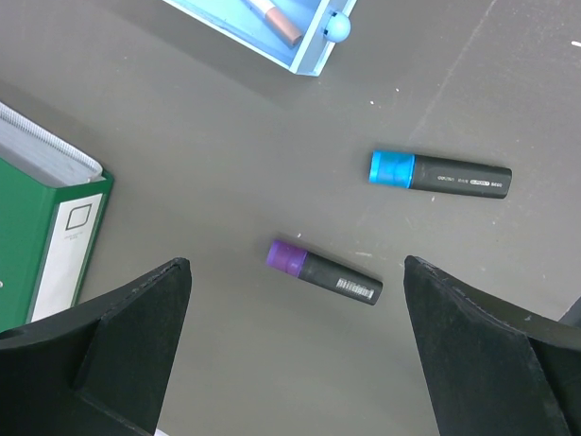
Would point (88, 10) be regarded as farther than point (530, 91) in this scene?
Yes

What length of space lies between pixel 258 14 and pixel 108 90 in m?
0.161

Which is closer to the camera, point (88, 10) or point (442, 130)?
point (442, 130)

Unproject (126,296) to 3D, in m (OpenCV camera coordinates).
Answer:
(-0.045, 0.022, 0.101)

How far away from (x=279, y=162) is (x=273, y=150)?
0.036 ft

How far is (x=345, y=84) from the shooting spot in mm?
295

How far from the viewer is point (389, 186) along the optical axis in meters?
0.308

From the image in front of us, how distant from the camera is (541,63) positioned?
0.853 feet

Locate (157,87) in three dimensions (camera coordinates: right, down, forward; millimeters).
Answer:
(-121, -118, 334)

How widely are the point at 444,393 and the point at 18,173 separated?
34.4 centimetres

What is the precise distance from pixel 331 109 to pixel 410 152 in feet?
0.241

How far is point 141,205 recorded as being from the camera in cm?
37.0

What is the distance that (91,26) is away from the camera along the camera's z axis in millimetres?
333

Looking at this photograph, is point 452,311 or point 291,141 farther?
point 291,141

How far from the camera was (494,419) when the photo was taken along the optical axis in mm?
80

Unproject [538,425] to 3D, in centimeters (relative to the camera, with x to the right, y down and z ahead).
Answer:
(4.6, 3.9, 6.8)

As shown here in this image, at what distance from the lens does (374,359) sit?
13.96 inches

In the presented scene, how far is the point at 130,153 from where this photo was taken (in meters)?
0.358

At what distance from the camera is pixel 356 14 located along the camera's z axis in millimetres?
280

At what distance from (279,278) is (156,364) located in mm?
243

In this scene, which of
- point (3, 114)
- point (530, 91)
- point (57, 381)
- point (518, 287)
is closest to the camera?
point (57, 381)

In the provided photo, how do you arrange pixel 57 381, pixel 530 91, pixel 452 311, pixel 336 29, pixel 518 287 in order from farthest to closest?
pixel 518 287, pixel 530 91, pixel 336 29, pixel 452 311, pixel 57 381

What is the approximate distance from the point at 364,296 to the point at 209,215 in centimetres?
16.3
